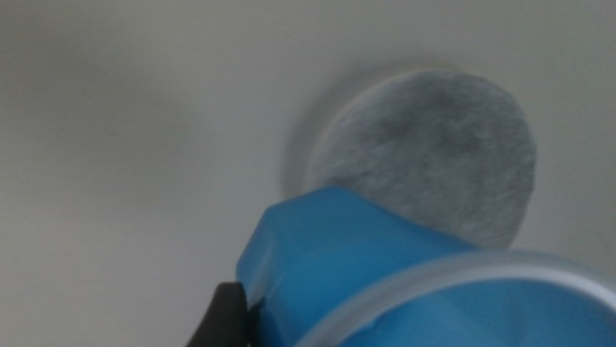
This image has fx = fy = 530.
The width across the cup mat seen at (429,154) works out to 2.3 inches.
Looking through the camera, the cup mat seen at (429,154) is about 8.2 inches away.
